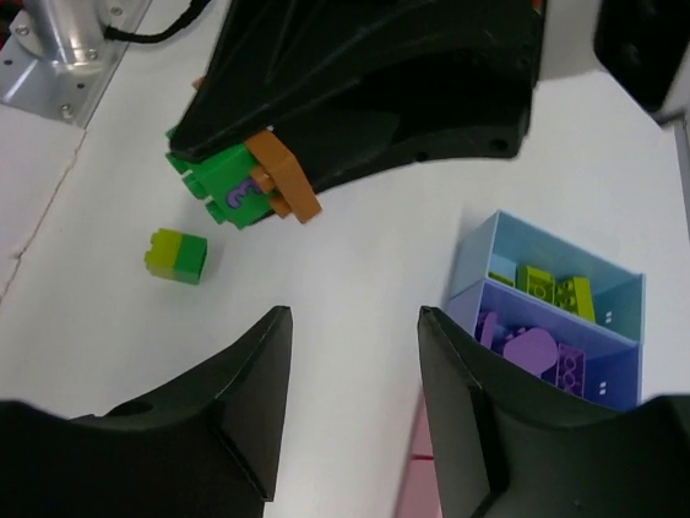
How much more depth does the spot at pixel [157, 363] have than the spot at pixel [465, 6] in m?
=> 0.241
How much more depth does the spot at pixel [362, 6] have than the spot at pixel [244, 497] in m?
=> 0.069
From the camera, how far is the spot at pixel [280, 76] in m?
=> 0.157
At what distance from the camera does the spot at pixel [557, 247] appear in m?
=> 0.468
